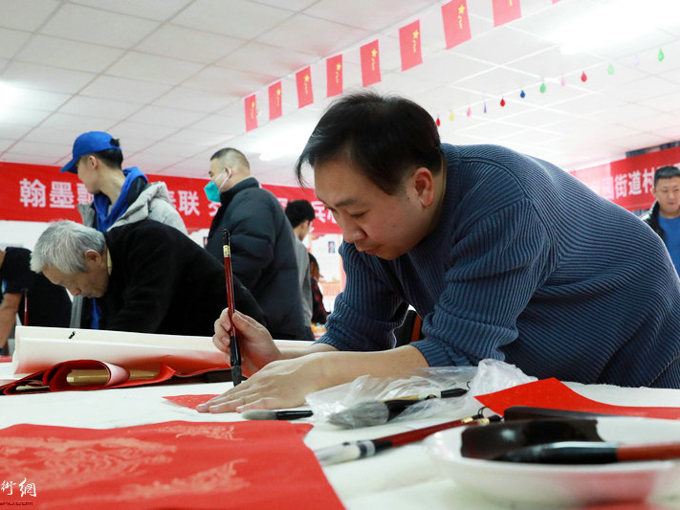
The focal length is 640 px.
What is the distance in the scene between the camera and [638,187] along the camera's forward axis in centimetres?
820

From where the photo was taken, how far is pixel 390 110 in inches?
42.2

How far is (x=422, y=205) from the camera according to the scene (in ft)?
3.68

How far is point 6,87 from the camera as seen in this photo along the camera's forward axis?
17.0 feet

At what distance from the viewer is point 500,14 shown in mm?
3678

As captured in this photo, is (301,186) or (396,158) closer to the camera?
(396,158)

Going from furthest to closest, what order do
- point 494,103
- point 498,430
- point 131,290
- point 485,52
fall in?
point 494,103 > point 485,52 > point 131,290 > point 498,430

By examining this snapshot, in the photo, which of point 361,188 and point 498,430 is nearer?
point 498,430

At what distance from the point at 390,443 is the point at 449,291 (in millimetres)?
480

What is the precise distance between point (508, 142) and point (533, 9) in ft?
11.9

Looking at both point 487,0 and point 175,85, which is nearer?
point 487,0

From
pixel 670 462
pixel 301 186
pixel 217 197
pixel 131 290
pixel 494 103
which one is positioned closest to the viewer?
pixel 670 462

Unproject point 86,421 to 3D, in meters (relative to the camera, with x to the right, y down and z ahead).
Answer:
(-0.34, 0.22, 0.85)

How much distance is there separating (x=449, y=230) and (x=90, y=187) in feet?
7.51

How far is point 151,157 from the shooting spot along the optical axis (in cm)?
758

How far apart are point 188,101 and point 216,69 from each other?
2.70ft

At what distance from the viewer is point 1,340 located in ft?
12.9

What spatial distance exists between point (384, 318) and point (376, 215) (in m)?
0.39

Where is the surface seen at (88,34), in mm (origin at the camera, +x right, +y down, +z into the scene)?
(-1695, -1482, 4301)

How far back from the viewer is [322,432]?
0.72 meters

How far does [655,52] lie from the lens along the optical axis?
522cm

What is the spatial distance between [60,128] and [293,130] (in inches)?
90.9

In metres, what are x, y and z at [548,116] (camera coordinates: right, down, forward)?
(2.19, -1.46, 6.79)
